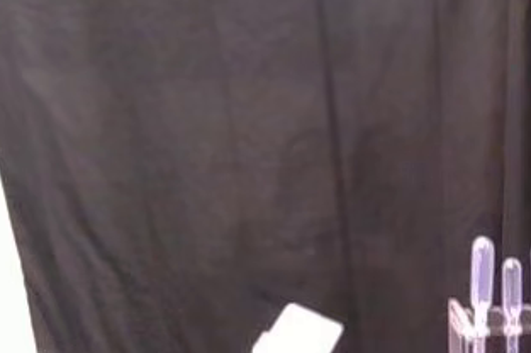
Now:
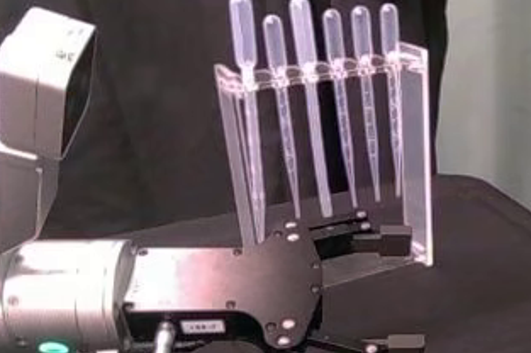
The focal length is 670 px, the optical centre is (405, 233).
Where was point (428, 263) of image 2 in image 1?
out of view
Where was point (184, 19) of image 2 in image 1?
[424, 210]
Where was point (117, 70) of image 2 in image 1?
[358, 250]
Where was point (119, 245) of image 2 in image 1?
out of view
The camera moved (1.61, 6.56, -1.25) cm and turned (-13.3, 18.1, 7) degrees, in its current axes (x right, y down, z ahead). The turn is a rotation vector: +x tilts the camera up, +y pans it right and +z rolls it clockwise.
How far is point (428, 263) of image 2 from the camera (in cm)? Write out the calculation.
Same point in image 1: out of view, so can't triangulate
Depth by eye: about 60.9 cm
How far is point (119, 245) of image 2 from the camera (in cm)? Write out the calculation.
Same point in image 1: out of view, so can't triangulate
Depth by eye: about 33.6 cm
